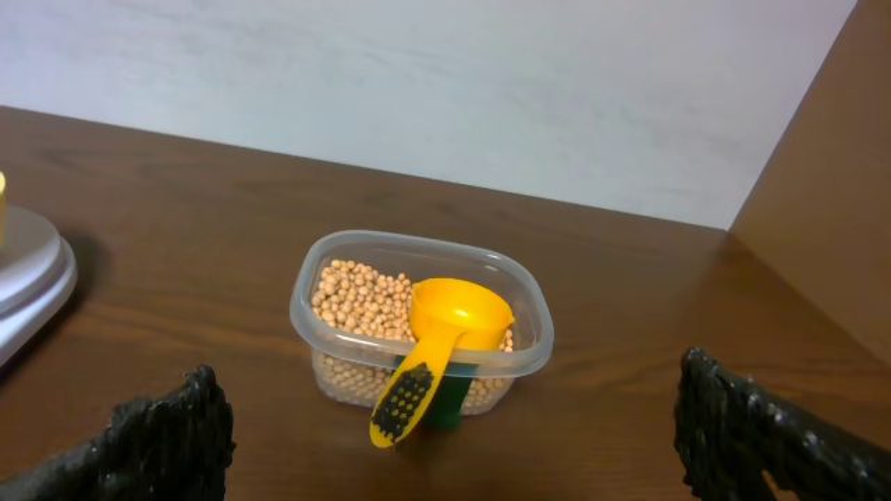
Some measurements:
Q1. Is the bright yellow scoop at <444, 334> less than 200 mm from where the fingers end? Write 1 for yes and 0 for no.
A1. 1

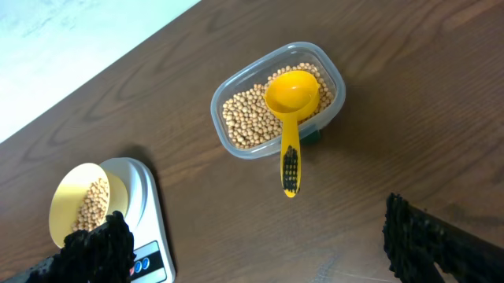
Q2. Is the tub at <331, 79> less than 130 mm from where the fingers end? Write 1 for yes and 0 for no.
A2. 0

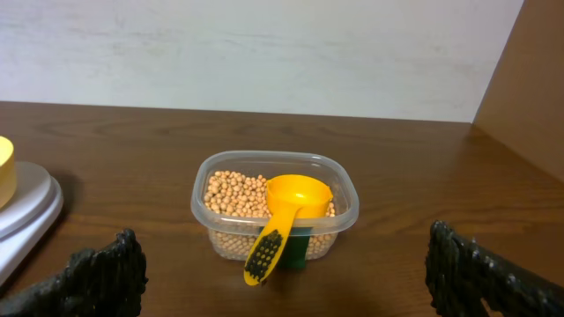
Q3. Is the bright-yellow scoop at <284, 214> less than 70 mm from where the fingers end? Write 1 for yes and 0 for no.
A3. 0

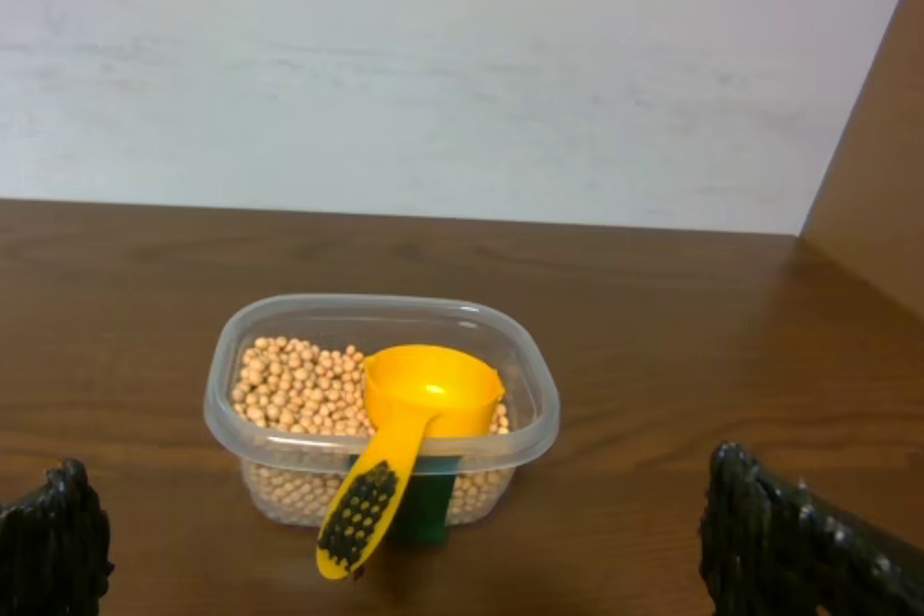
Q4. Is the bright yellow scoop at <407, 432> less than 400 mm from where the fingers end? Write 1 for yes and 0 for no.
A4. 1

